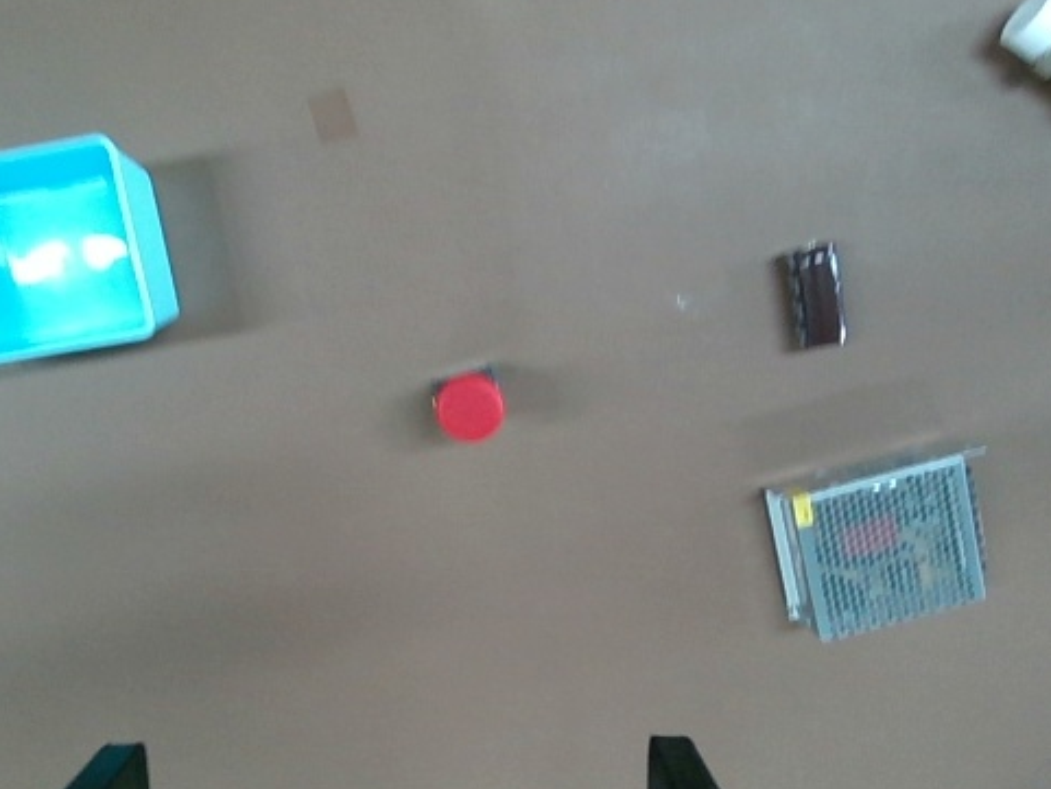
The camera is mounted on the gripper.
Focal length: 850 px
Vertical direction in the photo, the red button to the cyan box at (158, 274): up.
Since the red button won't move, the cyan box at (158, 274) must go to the right in the image to meet it.
